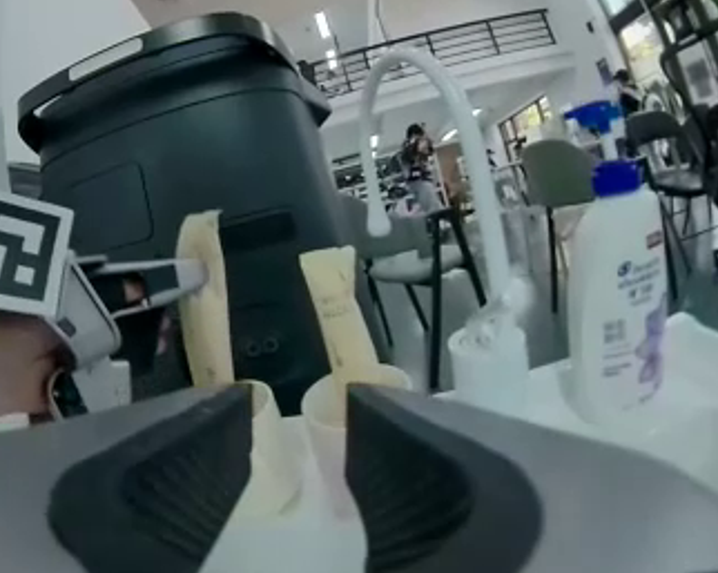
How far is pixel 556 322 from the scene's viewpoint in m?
1.577

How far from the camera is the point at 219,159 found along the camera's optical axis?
0.422 meters

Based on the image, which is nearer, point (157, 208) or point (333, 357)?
point (333, 357)

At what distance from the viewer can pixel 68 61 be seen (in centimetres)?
112.6

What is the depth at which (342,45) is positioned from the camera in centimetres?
476.3

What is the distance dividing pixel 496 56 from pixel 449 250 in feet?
17.026

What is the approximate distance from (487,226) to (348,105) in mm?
5274

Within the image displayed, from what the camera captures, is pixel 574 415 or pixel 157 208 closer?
pixel 574 415

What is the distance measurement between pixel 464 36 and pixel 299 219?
5958mm

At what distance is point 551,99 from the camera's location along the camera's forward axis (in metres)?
5.059

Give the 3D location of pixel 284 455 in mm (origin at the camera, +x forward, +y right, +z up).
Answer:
(258, -55, -136)

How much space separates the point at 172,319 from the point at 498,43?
247.59 inches

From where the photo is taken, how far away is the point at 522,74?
4558 mm

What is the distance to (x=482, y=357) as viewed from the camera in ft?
0.775

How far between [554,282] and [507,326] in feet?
5.034

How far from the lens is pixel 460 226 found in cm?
120.1

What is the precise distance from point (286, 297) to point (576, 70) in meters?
6.356

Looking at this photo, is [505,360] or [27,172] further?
[27,172]

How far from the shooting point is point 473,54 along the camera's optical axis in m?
4.634

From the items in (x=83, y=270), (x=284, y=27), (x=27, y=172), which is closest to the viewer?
(x=83, y=270)

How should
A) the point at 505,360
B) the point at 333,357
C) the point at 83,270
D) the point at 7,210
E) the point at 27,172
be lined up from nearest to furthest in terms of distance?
the point at 7,210 < the point at 83,270 < the point at 505,360 < the point at 333,357 < the point at 27,172

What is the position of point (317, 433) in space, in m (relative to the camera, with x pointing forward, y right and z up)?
(0.231, -0.026, -0.103)

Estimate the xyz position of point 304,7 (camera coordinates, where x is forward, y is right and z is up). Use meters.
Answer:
(4.261, -0.760, 4.538)
